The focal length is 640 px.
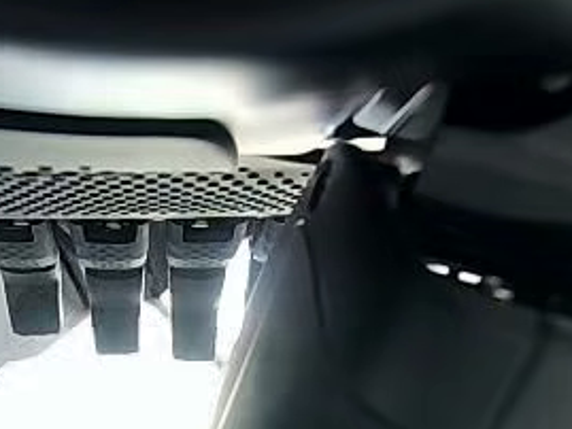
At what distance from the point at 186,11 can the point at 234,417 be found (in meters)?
0.04

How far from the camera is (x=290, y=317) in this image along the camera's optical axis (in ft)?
0.22

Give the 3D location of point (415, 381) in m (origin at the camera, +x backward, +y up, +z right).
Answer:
(-0.062, -0.016, 0.012)

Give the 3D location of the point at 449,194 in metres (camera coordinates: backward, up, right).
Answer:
(-0.065, 0.001, 0.015)

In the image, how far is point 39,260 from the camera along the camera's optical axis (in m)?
0.14

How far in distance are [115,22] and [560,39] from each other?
3.6cm

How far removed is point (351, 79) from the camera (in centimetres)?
6.2

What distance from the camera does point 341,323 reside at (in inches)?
2.53

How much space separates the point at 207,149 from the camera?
71mm

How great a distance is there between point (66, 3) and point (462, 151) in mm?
37

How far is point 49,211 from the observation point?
0.326ft

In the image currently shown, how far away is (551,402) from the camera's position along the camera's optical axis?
6.1 centimetres

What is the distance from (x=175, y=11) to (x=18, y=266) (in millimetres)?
106

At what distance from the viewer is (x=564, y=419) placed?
0.200 feet

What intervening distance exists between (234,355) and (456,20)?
0.135 ft

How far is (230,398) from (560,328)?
35mm

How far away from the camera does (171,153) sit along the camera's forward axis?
0.237ft

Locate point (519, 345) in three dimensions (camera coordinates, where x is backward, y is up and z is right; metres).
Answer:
(-0.059, -0.012, 0.020)
